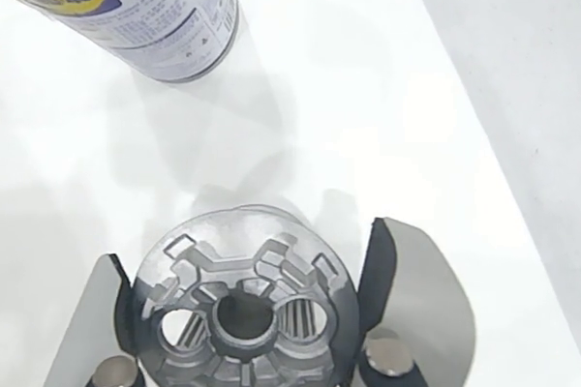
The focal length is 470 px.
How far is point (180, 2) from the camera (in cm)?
10.8
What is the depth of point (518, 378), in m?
0.169
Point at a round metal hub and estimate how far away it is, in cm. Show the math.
Pixel: (246, 314)
Edges: (137, 328), (356, 304)
Span in the image = √((356 − 137)² + (328 − 304)²) = 220 px
Actual span ≈ 4.7 cm
Depth = focal length × actual span ÷ span in the image = 470 × 4.7 ÷ 220 = 10.0 cm
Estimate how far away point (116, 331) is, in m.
0.094
